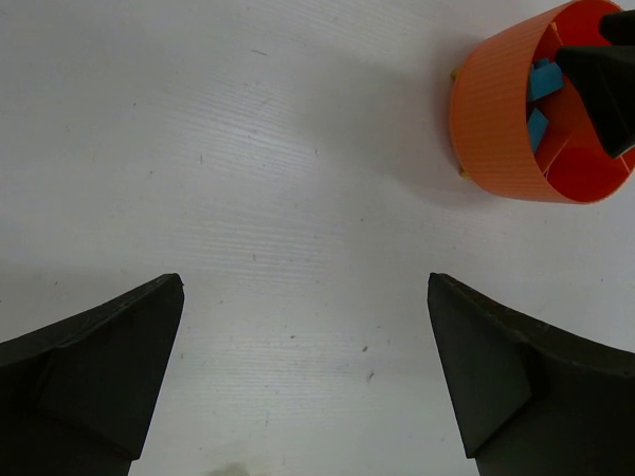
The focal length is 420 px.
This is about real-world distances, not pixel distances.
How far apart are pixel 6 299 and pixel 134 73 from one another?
0.162m

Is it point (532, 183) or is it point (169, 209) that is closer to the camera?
point (169, 209)

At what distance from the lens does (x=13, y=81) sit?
24.1cm

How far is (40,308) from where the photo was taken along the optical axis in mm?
259

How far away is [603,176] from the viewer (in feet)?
1.113

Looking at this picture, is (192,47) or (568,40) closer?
(192,47)

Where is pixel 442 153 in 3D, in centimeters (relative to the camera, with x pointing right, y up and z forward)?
(11.3, 7.6, 37.3)

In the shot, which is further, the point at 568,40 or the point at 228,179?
the point at 568,40

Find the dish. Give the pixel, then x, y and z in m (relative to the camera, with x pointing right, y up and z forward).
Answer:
(501,115), at (0.139, 0.092, 0.311)

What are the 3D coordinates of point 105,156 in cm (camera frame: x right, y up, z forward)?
(-13.6, 5.3, 26.5)

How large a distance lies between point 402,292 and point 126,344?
29.1 cm

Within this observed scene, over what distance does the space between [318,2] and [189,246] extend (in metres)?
0.206

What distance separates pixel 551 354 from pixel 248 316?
0.263 m

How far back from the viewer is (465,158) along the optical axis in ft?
1.167

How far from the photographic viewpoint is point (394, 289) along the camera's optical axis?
1.206ft

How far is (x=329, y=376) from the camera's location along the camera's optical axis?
35.1cm

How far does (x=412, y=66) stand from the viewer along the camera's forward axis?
1.146 feet

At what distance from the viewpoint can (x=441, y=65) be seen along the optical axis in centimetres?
36.1
